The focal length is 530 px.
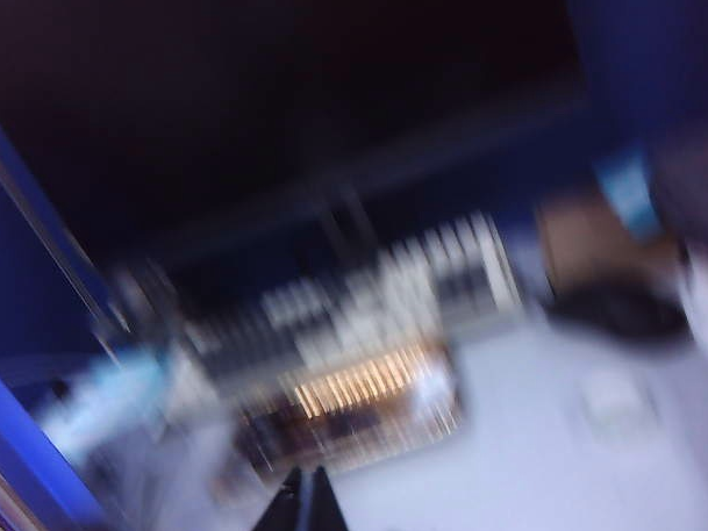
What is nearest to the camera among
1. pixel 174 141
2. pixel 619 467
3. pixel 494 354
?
pixel 619 467

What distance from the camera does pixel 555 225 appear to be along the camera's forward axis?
25.67 inches

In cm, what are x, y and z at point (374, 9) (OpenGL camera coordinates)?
(1.9, 23.8, -49.3)

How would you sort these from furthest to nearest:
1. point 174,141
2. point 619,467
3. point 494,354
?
point 174,141
point 494,354
point 619,467

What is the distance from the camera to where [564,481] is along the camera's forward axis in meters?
0.366

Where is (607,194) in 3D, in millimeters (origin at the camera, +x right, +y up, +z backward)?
(284, 80, -595)

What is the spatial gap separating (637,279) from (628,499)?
0.243 m

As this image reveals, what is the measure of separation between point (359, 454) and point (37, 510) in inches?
9.59

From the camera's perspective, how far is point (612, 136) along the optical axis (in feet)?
2.030

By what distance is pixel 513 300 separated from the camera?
0.535m

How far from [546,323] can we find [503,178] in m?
0.217

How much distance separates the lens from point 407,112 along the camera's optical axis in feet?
1.754

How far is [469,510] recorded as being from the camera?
377mm

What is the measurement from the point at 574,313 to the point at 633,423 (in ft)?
0.420

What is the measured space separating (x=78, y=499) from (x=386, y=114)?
0.429 metres

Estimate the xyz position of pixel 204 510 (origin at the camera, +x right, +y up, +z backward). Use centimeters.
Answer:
(-13.9, -22.8, -49.4)

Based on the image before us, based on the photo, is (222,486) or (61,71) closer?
(222,486)

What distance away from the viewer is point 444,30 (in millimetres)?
491

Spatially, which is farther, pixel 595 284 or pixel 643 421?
pixel 595 284

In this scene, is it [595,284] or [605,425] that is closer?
[605,425]

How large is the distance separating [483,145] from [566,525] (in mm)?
353

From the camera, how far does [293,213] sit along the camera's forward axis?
0.613 meters

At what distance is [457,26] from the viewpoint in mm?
487
